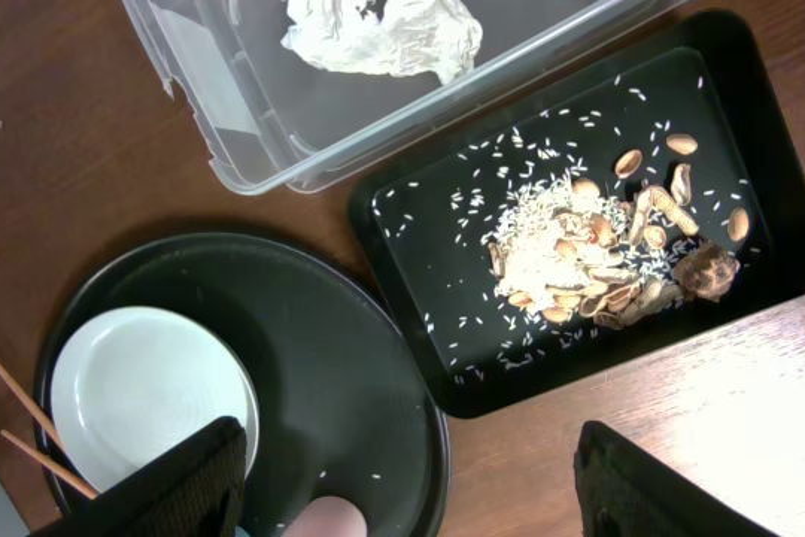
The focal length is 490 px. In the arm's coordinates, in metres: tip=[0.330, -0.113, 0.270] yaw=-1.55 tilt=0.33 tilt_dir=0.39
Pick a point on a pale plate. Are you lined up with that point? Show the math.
Pale plate: at (151, 379)
Where the gripper would land: (454, 269)
Offset right in the image ≈ -0.258 m
Offset up in the image ≈ -0.102 m
Image right, in the arm's axes = (cos(yaw), sin(yaw)) = (cos(-1.55), sin(-1.55)) = (0.021, -1.000)
Image up, in the arm's axes = (-sin(yaw), cos(yaw)) = (1.000, 0.021)
Move = offset right · image right + offset up · image up = -0.258 · (0.021, -1.000) + (-0.102) · (1.000, 0.021) = (-0.107, 0.256) m
New position = tip + move = (0.330, -0.113) + (-0.107, 0.256) = (0.223, 0.143) m
Distance to move = √((-0.107)² + 0.256²) = 0.277 m
Lined up (within 0.02 m)? 0.277 ≥ 0.02, so no
